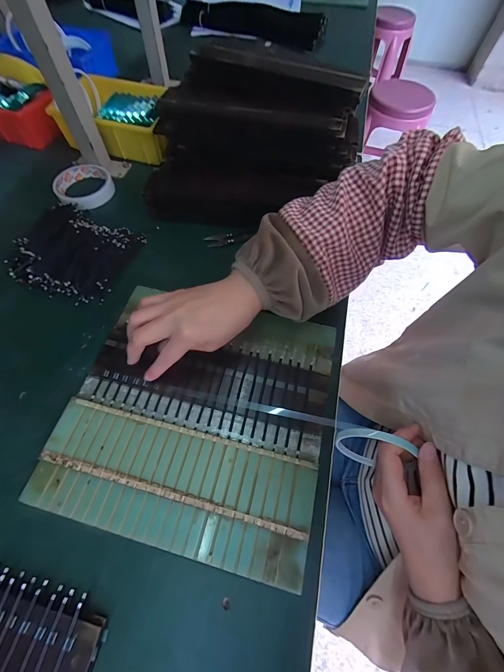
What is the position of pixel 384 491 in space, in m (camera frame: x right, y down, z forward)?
(0.119, 0.141, 0.254)

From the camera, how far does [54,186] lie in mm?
449

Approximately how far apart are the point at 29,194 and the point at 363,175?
1.701 ft

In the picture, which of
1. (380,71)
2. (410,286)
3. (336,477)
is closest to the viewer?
(336,477)

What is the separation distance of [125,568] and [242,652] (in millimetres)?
115

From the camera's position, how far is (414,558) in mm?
237

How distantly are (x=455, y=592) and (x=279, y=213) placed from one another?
370mm

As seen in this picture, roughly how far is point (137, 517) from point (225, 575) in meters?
0.09

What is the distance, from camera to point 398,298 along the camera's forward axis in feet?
4.19

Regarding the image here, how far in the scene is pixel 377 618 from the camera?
1.075 ft

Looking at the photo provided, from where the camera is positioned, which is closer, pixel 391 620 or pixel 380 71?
pixel 391 620

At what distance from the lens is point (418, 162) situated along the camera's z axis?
260 millimetres

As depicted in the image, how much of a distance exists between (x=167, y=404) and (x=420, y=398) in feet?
0.84

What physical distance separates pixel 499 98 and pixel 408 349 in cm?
262.9

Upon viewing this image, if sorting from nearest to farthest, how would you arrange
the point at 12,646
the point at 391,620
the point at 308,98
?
the point at 12,646, the point at 391,620, the point at 308,98

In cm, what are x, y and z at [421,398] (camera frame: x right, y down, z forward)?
(16.0, 5.9, 26.4)

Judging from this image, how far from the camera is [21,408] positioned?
1.014ft

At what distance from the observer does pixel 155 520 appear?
0.26 metres

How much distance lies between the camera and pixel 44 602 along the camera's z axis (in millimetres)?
227

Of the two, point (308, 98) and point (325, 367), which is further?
point (308, 98)

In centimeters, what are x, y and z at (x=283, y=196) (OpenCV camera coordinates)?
(4.8, -21.4, 43.0)

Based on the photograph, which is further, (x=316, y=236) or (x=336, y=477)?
(x=336, y=477)

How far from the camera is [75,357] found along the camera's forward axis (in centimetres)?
33.7
